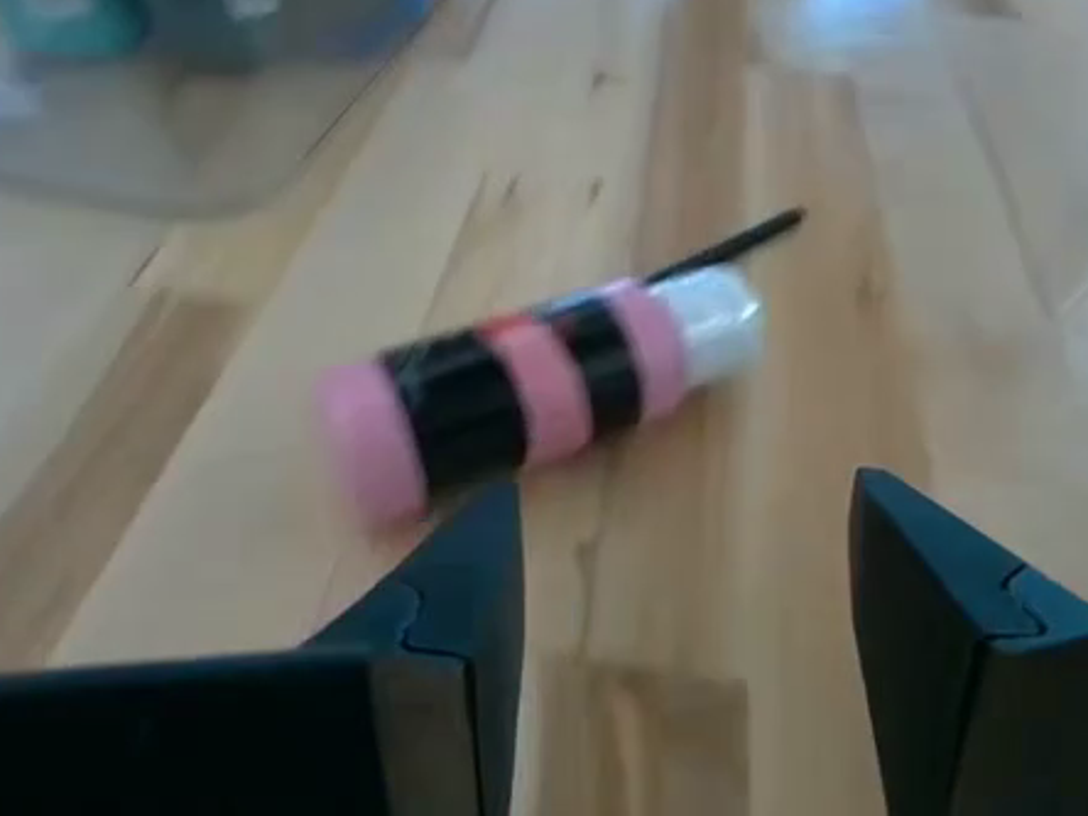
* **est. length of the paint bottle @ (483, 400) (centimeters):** 10.3
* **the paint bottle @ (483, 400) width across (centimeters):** 3.3
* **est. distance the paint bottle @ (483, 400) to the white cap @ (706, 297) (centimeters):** 6.1
